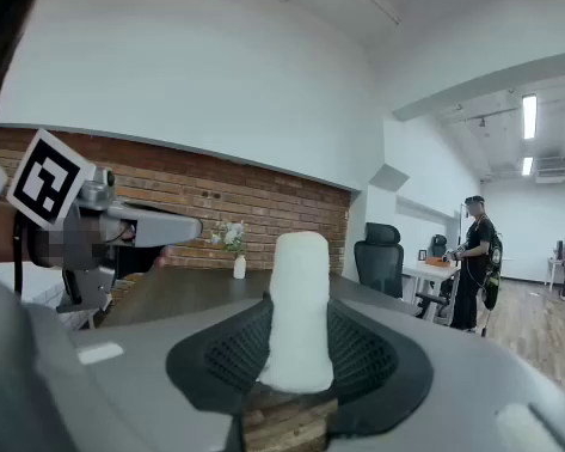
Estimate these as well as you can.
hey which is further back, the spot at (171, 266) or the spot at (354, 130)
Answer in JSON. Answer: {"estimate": "spot at (354, 130)"}
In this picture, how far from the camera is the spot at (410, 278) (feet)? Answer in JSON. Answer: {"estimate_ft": 6}
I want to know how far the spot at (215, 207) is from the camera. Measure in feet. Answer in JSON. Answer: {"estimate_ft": 3}
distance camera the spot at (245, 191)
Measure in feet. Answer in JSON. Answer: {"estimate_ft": 4}
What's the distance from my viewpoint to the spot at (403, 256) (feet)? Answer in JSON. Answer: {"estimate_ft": 4}
